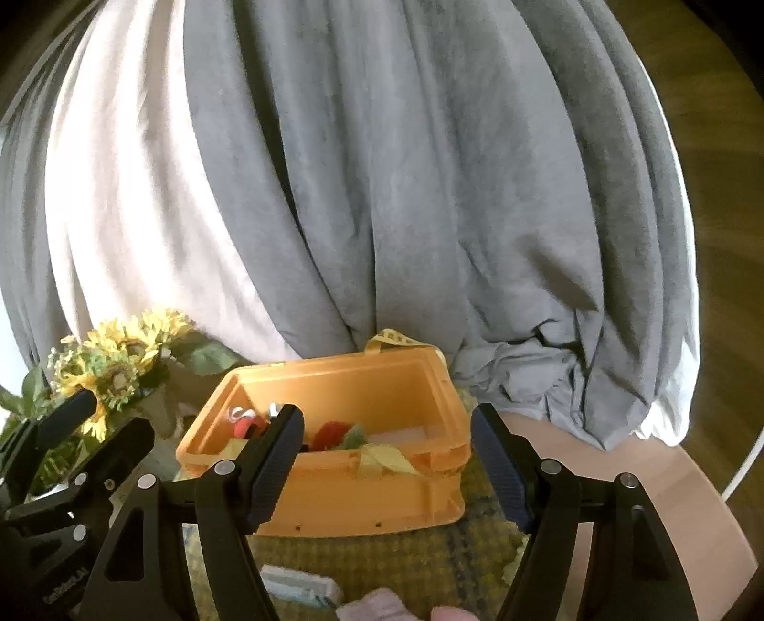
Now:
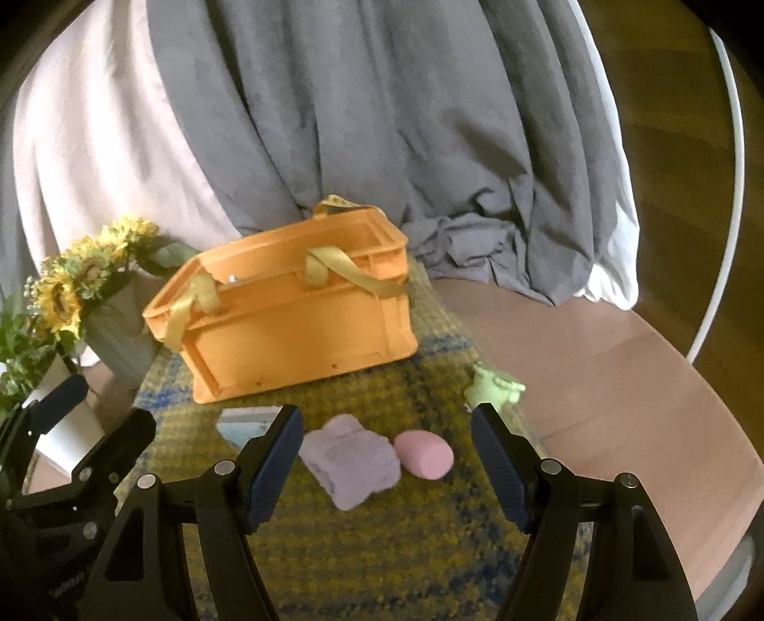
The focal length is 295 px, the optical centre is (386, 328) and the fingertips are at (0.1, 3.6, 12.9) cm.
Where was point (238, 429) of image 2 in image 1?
[280, 589]
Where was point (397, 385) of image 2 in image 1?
[439, 550]
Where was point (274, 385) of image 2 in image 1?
[314, 534]
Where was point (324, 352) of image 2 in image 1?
[368, 511]
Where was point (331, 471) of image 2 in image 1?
out of view
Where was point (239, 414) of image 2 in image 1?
[281, 574]
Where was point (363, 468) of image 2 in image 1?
out of view
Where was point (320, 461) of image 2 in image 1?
out of view
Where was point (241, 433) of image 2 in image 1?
[282, 594]
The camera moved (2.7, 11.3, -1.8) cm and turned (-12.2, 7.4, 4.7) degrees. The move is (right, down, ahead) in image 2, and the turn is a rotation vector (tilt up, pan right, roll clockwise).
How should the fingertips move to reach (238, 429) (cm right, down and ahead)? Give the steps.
Match in image 1: (280, 589)
Lens distortion: too large to triangulate
Estimated depth ≈ 22.2 cm
Right of the camera ≈ -12.7 cm
Down from the camera ≈ 8.7 cm
From the fingertips = (right, down, depth) - fingertips = (-12.7, 8.7, 22.2) - (0.1, 3.6, 12.9) = (-12.8, 5.1, 9.3) cm
Would closing now pinch that exact spot? no
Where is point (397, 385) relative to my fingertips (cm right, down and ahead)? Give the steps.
Match in image 1: (439, 550)
Lens distortion: too large to triangulate
Estimated depth ≈ 31.2 cm
Right of the camera = (x - centre x) * depth / focal length = (397 - 386) * 31.2 / 295 = 1.2 cm
Down from the camera = (y - centre y) * depth / focal length = (385 - 328) * 31.2 / 295 = 6.0 cm
From the fingertips = (right, down, depth) - fingertips = (1.2, 6.0, 31.2) - (0.1, 3.6, 12.9) = (1.1, 2.4, 18.3) cm
Would closing now pinch that exact spot? no
